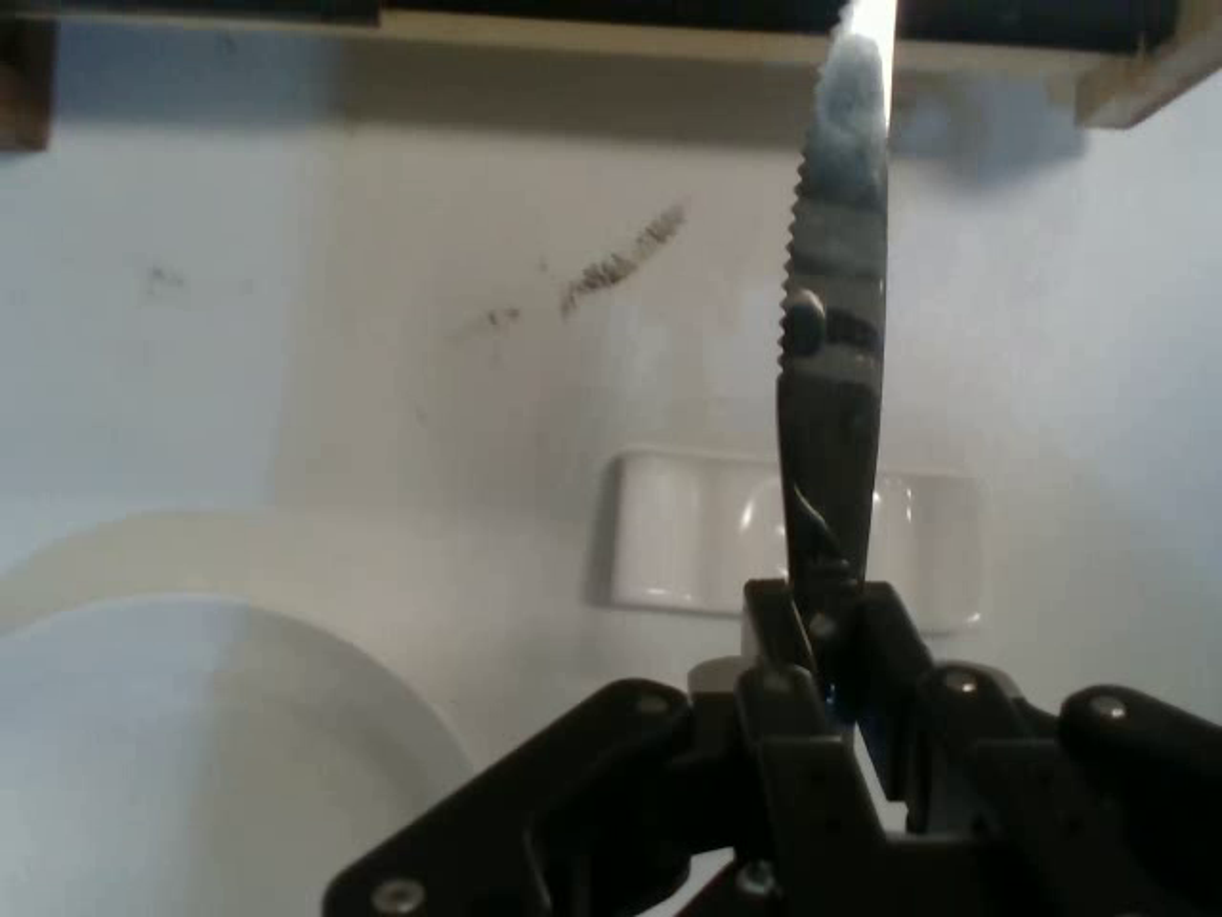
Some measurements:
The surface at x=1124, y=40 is 6 centimetres above the work surface.
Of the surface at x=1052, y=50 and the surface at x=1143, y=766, the surface at x=1052, y=50 is lower.
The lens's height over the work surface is 32 centimetres.
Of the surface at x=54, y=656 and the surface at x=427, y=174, the surface at x=54, y=656 is higher.
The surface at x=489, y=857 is 21 centimetres above the work surface.
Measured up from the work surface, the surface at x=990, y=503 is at 0 centimetres.
